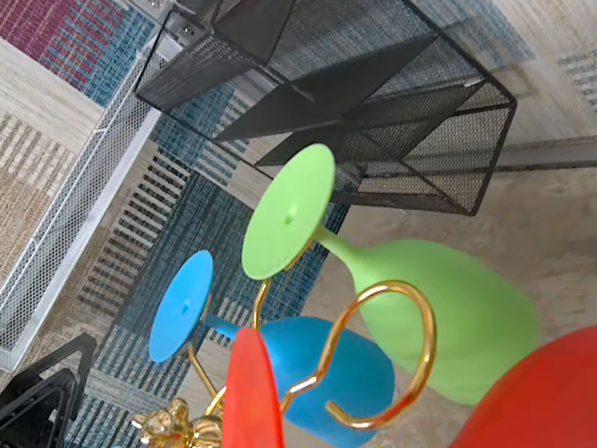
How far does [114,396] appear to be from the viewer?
2.485 feet

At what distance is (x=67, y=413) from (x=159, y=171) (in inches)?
17.62

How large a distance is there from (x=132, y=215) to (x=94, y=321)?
158mm

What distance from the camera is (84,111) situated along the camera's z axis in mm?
720

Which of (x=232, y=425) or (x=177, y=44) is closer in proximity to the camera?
(x=232, y=425)

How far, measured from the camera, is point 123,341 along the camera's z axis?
0.760m

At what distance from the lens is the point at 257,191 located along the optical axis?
84.9 cm

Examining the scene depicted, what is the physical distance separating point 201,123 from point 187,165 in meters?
0.066

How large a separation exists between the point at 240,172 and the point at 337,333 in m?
0.663

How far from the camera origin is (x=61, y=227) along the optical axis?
680mm

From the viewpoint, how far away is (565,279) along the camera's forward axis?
18.77 inches

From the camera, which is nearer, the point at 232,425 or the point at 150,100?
the point at 232,425

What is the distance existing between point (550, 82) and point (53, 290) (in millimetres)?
617

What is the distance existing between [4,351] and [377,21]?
1.946ft

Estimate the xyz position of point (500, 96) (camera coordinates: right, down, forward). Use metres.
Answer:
(0.200, -0.118, 0.517)

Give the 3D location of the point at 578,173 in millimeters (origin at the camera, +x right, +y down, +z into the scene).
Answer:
(281, -47, 523)

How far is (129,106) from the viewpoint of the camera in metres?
0.709

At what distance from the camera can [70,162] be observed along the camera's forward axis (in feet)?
2.343

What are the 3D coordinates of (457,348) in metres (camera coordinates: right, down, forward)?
(0.088, 0.066, 0.284)

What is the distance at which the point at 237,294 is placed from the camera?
0.839 metres
